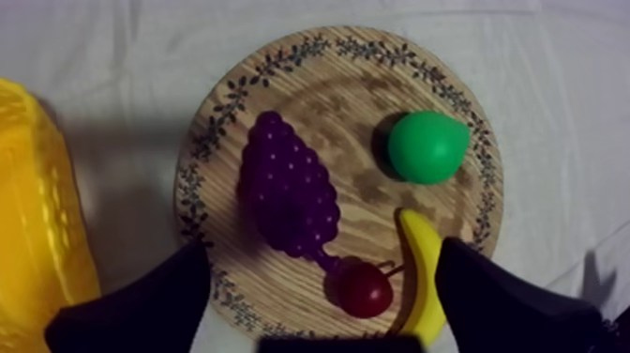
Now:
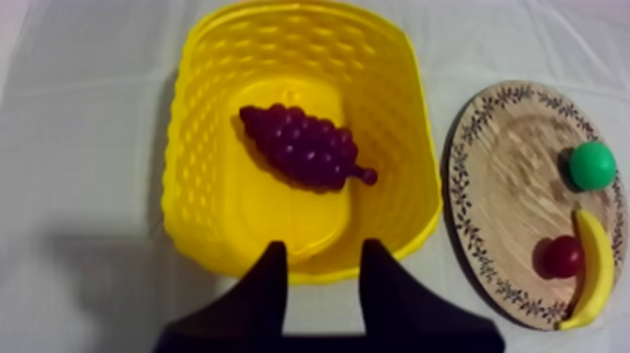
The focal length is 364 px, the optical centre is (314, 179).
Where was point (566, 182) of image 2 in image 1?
[385, 170]
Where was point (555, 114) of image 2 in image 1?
[370, 67]
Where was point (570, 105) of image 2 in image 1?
[401, 47]
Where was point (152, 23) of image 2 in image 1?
out of view
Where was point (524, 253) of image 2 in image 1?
[309, 281]
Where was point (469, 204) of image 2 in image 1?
[209, 242]
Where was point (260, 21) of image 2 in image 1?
out of view
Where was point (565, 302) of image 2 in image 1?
[382, 331]
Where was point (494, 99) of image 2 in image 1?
[250, 78]
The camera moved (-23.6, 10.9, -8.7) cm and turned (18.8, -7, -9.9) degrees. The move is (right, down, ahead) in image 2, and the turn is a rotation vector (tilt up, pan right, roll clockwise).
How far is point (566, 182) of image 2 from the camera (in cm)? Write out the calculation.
In image 1: (385, 170)
Lens distortion: too large to triangulate
Depth by eye ≈ 39.9 cm
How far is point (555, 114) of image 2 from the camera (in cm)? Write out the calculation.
In image 1: (370, 67)
Lens distortion: too large to triangulate
Depth by eye ≈ 42.1 cm
